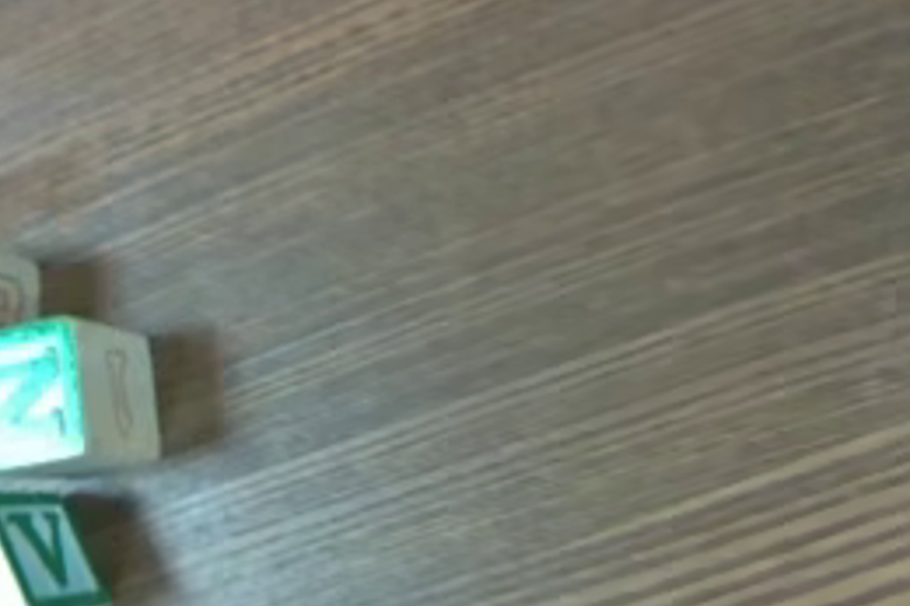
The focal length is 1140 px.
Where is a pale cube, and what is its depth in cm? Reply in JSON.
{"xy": [57, 373], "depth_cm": 23.5}
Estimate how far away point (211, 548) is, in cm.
25.5
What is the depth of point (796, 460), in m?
0.230
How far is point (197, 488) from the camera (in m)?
0.257
